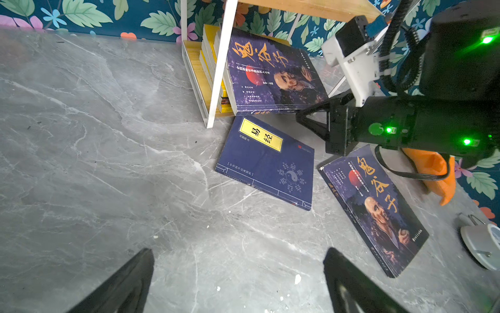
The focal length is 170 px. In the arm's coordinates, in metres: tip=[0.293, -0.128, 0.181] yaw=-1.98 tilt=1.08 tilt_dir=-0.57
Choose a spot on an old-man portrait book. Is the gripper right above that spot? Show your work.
Old-man portrait book: at (270, 78)
Going straight down, the gripper lands at: (201, 274)
Offset right in the image ≈ 0.080 m
Offset up in the image ≈ 0.277 m
Image right, in the arm's axes = (cos(yaw), sin(yaw)) = (cos(-1.98), sin(-1.98)) = (-0.398, -0.917)
Image up, in the arm's axes = (-sin(yaw), cos(yaw)) = (0.917, -0.398)
Move = offset right * image right + offset up * image up = 0.080 * (-0.398, -0.917) + 0.277 * (0.917, -0.398) = (0.222, -0.184) m
Target = tip + move = (0.293, -0.128) + (0.222, -0.184) = (0.515, -0.312) m
Distance to move = sqrt(0.222^2 + (-0.184)^2) = 0.288 m
Lined up (within 0.02 m)? 0.288 >= 0.02, so no
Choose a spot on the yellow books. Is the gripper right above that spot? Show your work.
Yellow books: at (208, 49)
Going straight down, the gripper lands at: (201, 274)
Offset right in the image ≈ -0.035 m (measured parallel to the ground, though from here the point appears right of the landing spot)
Offset up in the image ≈ 0.328 m
Image right, in the arm's axes = (cos(yaw), sin(yaw)) = (cos(-1.98), sin(-1.98)) = (-0.398, -0.917)
Image up, in the arm's axes = (-sin(yaw), cos(yaw)) = (0.917, -0.398)
Move = offset right * image right + offset up * image up = -0.035 * (-0.398, -0.917) + 0.328 * (0.917, -0.398) = (0.315, -0.098) m
Target = tip + move = (0.293, -0.128) + (0.315, -0.098) = (0.608, -0.226) m
Distance to move = sqrt(0.315^2 + (-0.098)^2) = 0.330 m
Lined up (within 0.02 m)? 0.330 >= 0.02, so no
